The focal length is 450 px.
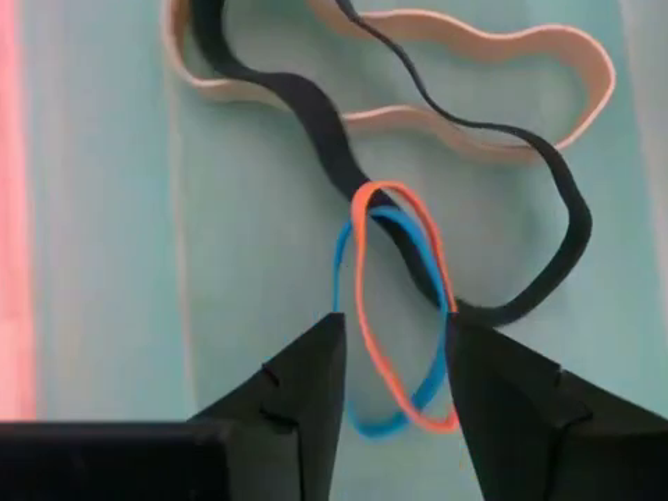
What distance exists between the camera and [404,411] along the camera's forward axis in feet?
0.480

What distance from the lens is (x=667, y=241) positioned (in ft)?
0.504

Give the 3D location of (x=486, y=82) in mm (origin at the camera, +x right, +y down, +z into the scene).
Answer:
(54, -59, 158)

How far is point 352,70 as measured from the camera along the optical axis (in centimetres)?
15.9

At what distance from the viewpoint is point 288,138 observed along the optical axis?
15.7 cm

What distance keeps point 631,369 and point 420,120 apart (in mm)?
111

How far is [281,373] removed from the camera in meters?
0.074

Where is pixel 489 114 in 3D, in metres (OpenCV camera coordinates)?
(0.055, -0.048, 0.157)

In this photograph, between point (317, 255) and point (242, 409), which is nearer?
point (242, 409)

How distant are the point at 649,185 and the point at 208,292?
0.158 metres

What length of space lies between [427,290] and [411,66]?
76 mm

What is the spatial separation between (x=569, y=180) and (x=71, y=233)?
167mm

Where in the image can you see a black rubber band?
(308, 112)

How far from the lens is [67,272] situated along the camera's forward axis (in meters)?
0.152

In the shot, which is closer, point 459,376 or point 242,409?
point 242,409

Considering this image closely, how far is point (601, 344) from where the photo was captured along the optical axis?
0.150m

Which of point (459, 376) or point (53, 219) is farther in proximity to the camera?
point (53, 219)

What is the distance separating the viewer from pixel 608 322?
0.495ft
